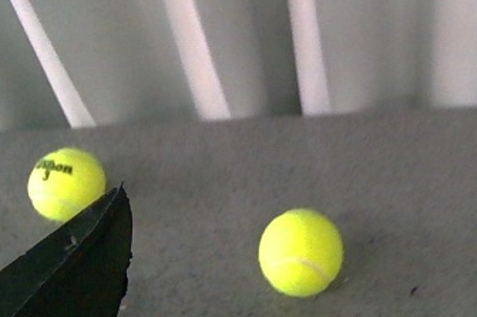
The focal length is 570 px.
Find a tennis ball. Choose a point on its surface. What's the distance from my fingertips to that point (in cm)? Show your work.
Where the fingertips would meet: at (359, 207), depth ≈ 10.0 cm
Tennis ball: at (301, 252), depth ≈ 44.1 cm
Forward = object depth - fingertip depth = 44.1 - 10.0 = 34.1 cm
Right of the fingertips ≈ -1.9 cm
Down from the fingertips ≈ 11.1 cm
Distance = √(forward² + right² + down²) = √(34.1² + (-1.9)² + 11.1²) = 35.9 cm
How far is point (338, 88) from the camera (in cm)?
63.3
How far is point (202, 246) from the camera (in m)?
0.525
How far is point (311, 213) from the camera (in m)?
0.467
